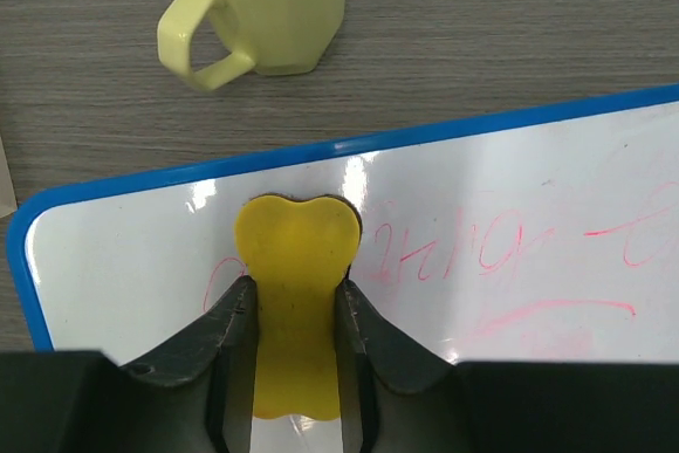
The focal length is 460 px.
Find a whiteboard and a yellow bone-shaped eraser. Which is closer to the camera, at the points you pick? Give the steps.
Whiteboard: pixel (521, 235), depth ≈ 15.1 cm
Yellow bone-shaped eraser: pixel (297, 247), depth ≈ 13.1 cm
Compare the depths: 13.1 < 15.1
Closer to the camera: yellow bone-shaped eraser
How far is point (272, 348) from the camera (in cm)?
13.8
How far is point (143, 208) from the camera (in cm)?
14.8
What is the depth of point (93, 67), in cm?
30.1
